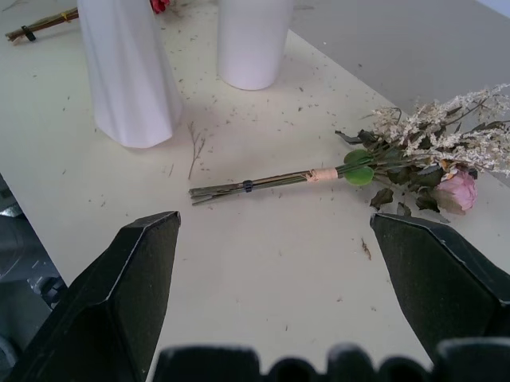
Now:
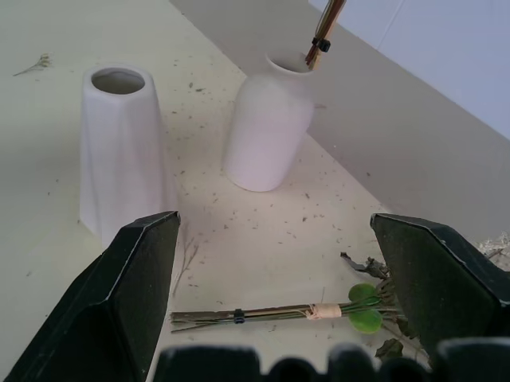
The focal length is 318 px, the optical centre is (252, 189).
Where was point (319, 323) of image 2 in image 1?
[320, 189]
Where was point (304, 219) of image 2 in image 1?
[299, 109]
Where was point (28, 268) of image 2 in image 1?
[62, 168]
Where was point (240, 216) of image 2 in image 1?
[239, 111]
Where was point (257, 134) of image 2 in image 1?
[244, 25]
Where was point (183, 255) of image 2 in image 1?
[193, 148]
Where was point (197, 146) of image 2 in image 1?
[190, 56]
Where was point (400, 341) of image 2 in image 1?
[390, 188]
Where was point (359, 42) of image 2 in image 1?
out of view
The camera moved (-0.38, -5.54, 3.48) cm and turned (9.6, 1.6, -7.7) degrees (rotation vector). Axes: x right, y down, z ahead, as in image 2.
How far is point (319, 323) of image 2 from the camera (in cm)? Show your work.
In image 1: (320, 189)
Lens distortion: small
Without the rotation = (320, 189) rotated by (-9.6, -1.6, 7.7) degrees = (308, 251)
Parallax in y = 251 - 323 = -72 px
Pixels from centre = 251 - 189 = 62 px
Depth = (focal length × move down - pixels from centre × move ahead) / parallax = (318 × (-5.54) - 62 × 3.48) / (-72) = (-1761.72 - 215.76) / (-72) = -1977.48 / (-72) = 27.5 cm
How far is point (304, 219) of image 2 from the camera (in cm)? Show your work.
In image 1: (299, 109)
Lens distortion: small
Without the rotation = (299, 109) rotated by (-9.6, -1.6, 7.7) degrees = (295, 170)
Parallax in y = 170 - 219 = -49 px
Pixels from centre = 170 - 189 = -19 px
Depth = (focal length × move down - pixels from centre × move ahead) / parallax = (318 × (-5.54) - (-19) × 3.48) / (-49) = (-1761.72 - (-66.12)) / (-49) = -1695.6 / (-49) = 34.6 cm
